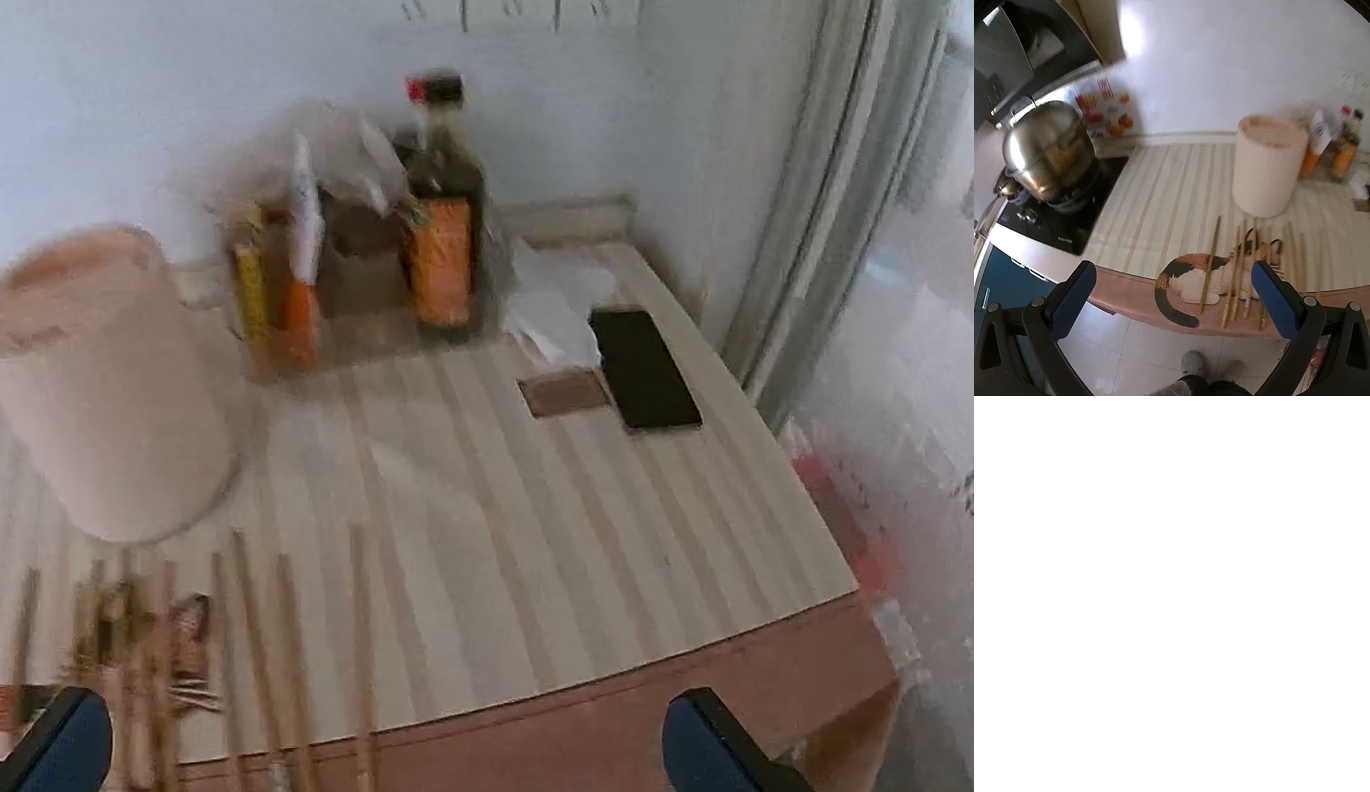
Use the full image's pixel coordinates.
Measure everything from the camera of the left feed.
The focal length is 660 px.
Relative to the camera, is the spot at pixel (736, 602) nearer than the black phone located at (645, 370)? yes
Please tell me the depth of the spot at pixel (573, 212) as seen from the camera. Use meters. About 0.732 m.
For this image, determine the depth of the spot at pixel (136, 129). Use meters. Around 0.520 m.
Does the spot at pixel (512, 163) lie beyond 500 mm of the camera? yes
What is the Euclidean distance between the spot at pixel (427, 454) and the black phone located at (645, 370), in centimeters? Approximately 22.4 cm.
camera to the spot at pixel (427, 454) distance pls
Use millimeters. 528 mm, roughly.
